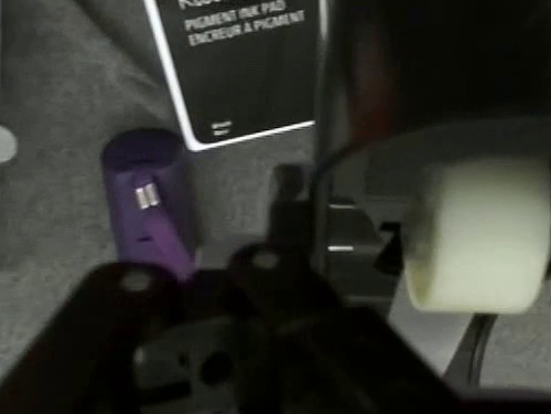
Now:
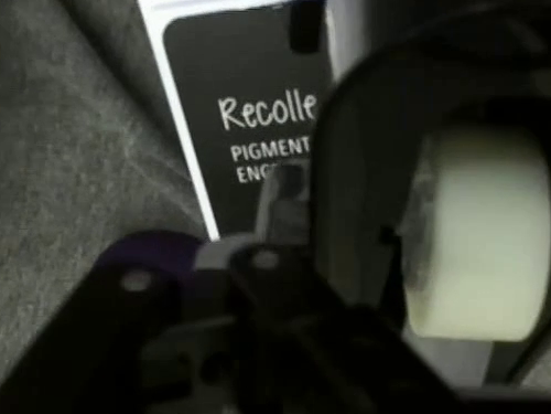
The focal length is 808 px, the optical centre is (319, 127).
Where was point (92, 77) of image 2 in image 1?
[81, 28]
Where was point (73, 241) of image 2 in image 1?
[75, 145]
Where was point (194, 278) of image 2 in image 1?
on the gripper
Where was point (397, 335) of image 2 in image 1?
on the gripper
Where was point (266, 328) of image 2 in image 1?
on the gripper
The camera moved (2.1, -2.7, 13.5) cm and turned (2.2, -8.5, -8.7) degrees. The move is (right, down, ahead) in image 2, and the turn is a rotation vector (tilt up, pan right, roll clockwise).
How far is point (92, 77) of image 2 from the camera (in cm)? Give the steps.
Same point in image 1: (81, 28)
Lens distortion: small
With the camera's turn undone = (81, 28) rotated by (-2.2, 8.5, 8.7) degrees = (222, 37)
Shift in x = 222 - 92 = 130 px
Pixels from centre = 222 - 319 = -97 px
Depth = (focal length * move right - pixels from centre * move ahead) / shift = (808 * 2.1 - (-97) * 13.5) / 130 = (1696.8 - (-1309.5)) / 130 = 3006.3 / 130 = 23.1 cm
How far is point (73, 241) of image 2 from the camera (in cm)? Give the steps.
Same point in image 1: (75, 145)
Lens distortion: small
With the camera's turn undone = (75, 145) rotated by (-2.2, 8.5, 8.7) degrees = (198, 148)
Shift in x = 198 - 73 = 125 px
Pixels from centre = 198 - 319 = -121 px
Depth = (focal length * move right - pixels from centre * move ahead) / shift = (808 * 2.1 - (-121) * 13.5) / 125 = (1696.8 - (-1633.5)) / 125 = 3330.3 / 125 = 26.6 cm
